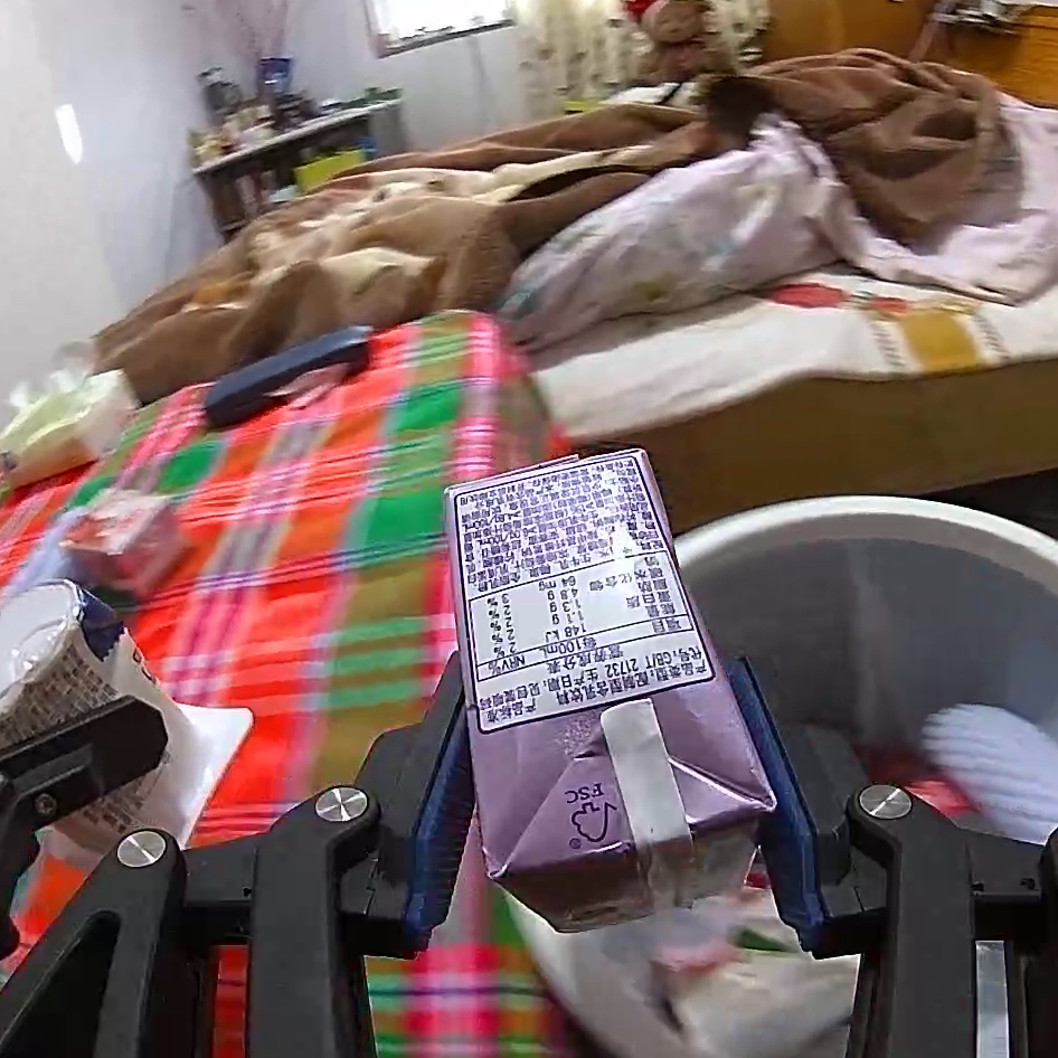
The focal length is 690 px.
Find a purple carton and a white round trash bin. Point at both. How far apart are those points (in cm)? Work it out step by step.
Purple carton: at (621, 784), depth: about 7.9 cm
White round trash bin: at (870, 617), depth: about 28.9 cm
Offset across the image: about 12.0 cm
Depth offset = 28.9 - 7.9 = 21.0 cm
Straight-line distance = sqrt(offset across the image^2 + depth offset^2) = sqrt(12.0^2 + 21.0^2) = 24.2 cm
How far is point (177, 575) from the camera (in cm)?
32.4
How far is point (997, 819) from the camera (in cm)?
20.4
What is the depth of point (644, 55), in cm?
223.5
